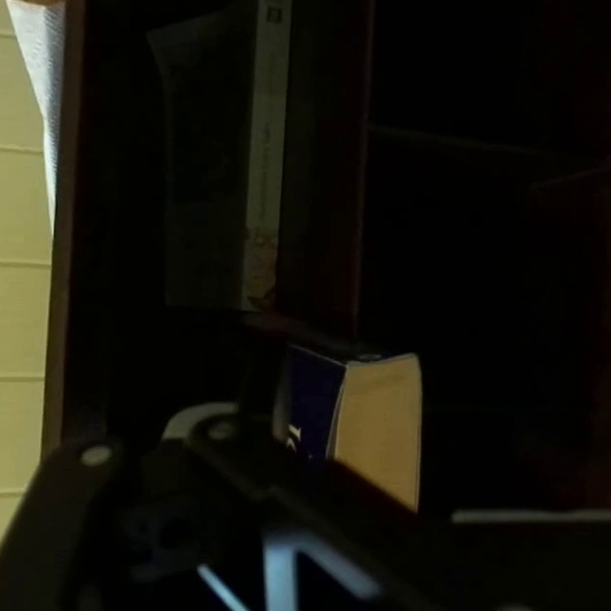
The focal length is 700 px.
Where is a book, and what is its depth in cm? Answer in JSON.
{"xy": [220, 51], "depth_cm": 45.4}
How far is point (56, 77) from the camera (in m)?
0.272
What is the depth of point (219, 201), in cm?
44.9
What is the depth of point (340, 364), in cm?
23.8
